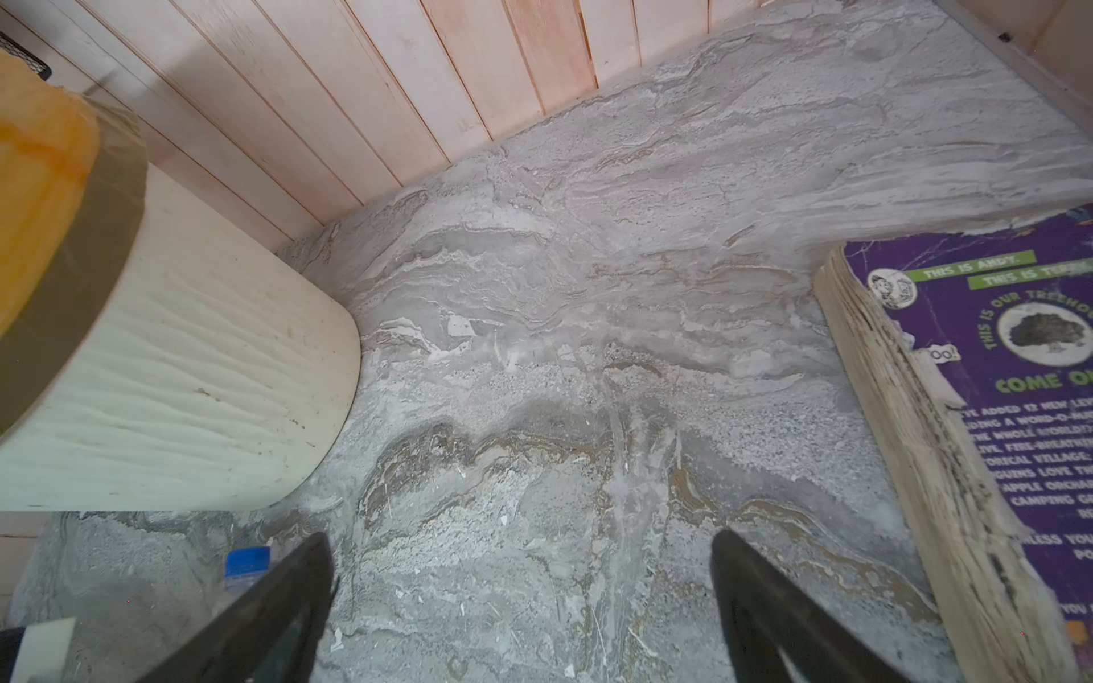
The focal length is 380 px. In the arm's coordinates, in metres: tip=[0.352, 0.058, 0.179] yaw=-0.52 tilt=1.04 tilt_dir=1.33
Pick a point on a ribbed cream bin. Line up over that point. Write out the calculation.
Ribbed cream bin: pixel (177, 385)
Going straight down, the gripper lands at: (635, 557)
Offset right in the picture ≈ -0.249 m
Offset up in the picture ≈ 0.095 m
Picture right, in the arm's axes = (cos(yaw), sin(yaw)) = (cos(-0.52), sin(-0.52)) = (0.868, -0.497)
Picture up, in the arm's axes = (-sin(yaw), cos(yaw)) = (0.497, 0.868)
Move = offset right · picture right + offset up · picture up = -0.249 · (0.868, -0.497) + 0.095 · (0.497, 0.868) = (-0.169, 0.206) m
Goal = tip + move = (0.352, 0.058) + (-0.169, 0.206) = (0.183, 0.264) m
Distance to move = √((-0.169)² + 0.206²) = 0.266 m
Lined up before the move (within 0.02 m)? 0.266 ≥ 0.02, so no
